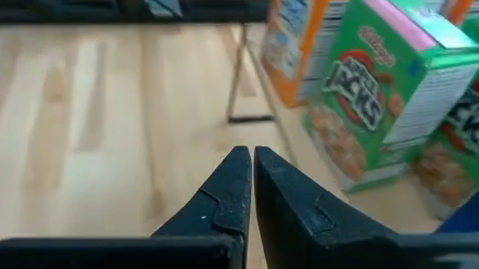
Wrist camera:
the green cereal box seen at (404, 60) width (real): 8.1 centimeters
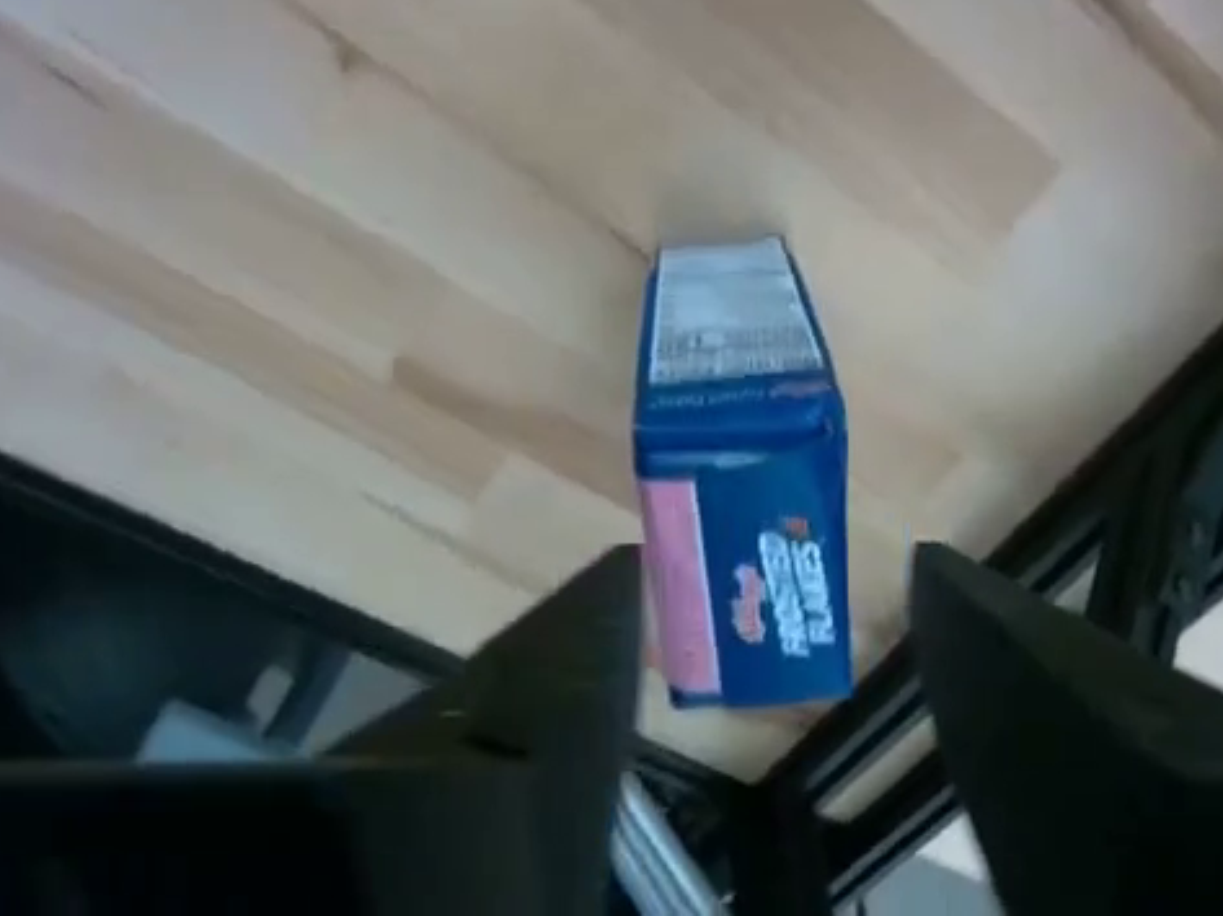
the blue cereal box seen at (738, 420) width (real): 3.9 centimeters
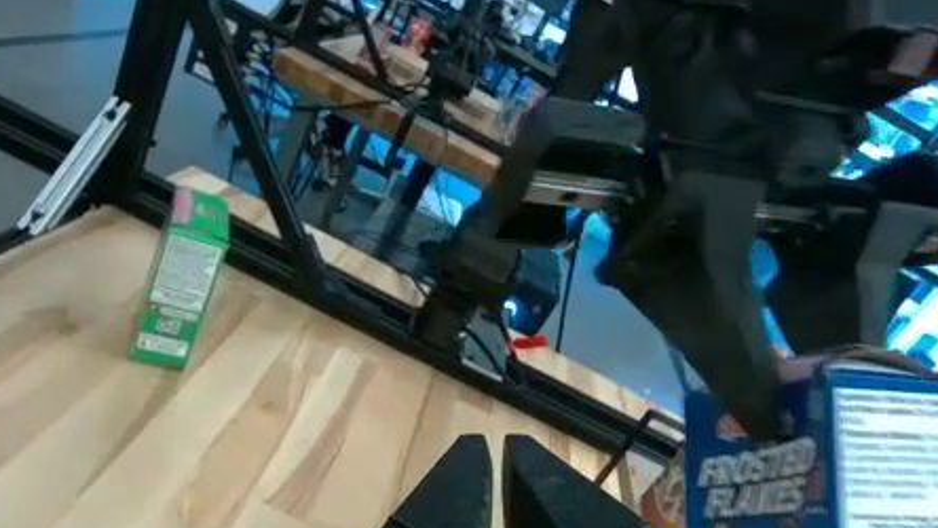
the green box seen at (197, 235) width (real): 4.2 centimeters
